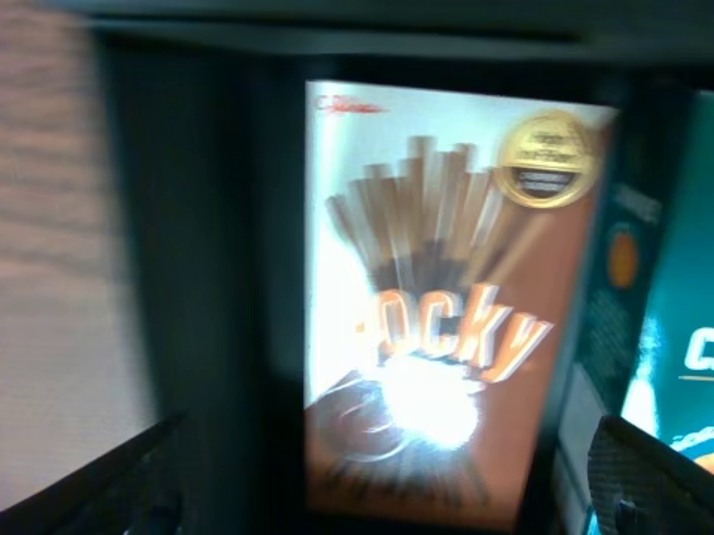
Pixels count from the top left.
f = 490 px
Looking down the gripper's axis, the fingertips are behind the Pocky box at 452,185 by 5cm.
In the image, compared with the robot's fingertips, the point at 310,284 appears higher.
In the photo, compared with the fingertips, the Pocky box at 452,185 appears higher.
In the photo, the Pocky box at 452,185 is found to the right of the gripper.
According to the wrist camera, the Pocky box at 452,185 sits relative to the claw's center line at 4cm up.
